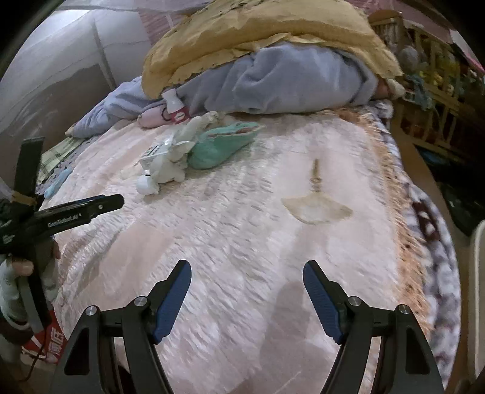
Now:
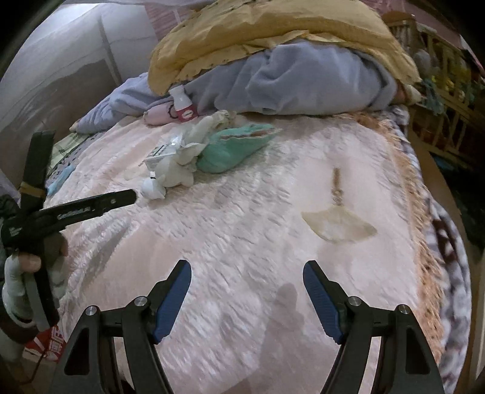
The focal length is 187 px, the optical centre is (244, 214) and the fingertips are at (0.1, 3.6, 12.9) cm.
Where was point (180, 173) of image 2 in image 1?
[172, 169]
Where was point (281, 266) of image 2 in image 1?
[262, 246]
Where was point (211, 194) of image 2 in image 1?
[201, 187]
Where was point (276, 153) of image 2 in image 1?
[261, 149]
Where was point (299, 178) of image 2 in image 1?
[281, 169]
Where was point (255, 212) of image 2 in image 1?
[239, 201]
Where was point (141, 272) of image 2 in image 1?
[137, 263]
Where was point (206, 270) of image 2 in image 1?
[195, 252]
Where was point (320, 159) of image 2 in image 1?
[301, 152]
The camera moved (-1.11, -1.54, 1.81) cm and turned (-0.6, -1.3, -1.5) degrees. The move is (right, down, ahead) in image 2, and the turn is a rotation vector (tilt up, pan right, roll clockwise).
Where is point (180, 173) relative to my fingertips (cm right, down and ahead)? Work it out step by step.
In image 1: (172, 169)
Lens distortion: small
Corrected for the turn = (172, 169) rotated by (0.6, 1.3, 1.5) degrees = (178, 166)
Disparity in y = 166 − 173 = -7 px, too small to triangulate
Depth by eye ≈ 23.6 cm
Right of the camera ≈ -8.5 cm
Down from the camera ≈ -5.6 cm
Offset = (right, down, depth) − fingertips = (-8.5, -5.6, 23.6) − (0.1, 3.6, 12.9) = (-8.6, -9.2, 10.7) cm
Between the fingers? no
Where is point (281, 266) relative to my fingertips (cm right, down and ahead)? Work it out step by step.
In image 1: (262, 246)
Lens distortion: too large to triangulate
Depth by eye ≈ 14.6 cm
Right of the camera ≈ 3.1 cm
Down from the camera ≈ 4.2 cm
Offset = (right, down, depth) − fingertips = (3.1, 4.2, 14.6) − (0.1, 3.6, 12.9) = (3.0, 0.6, 1.7) cm
Between the fingers? maybe
